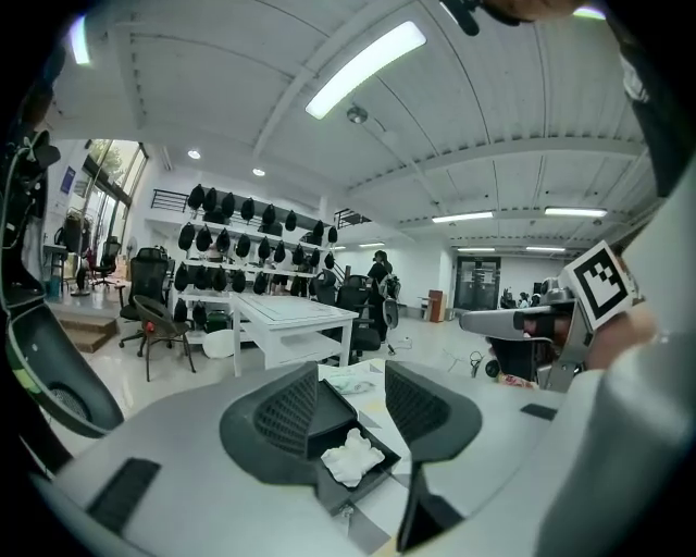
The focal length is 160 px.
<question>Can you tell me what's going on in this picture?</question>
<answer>A fisheye view past a gripper's dark ribbed fingers shows a crumpled white item on a black tray, with a bright, open workspace of chairs, a white table and shelves of dark hanging items behind.</answer>
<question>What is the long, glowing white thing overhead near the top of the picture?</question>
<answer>A ceiling light</answer>
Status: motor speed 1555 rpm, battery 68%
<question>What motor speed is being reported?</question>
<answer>1555 rpm</answer>
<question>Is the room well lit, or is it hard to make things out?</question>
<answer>The room is brightly lit, though the edges of the round fisheye view fade to black.</answer>
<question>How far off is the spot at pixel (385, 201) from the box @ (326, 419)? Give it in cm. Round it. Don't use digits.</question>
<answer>Three hundred ninety-five centimetres</answer>
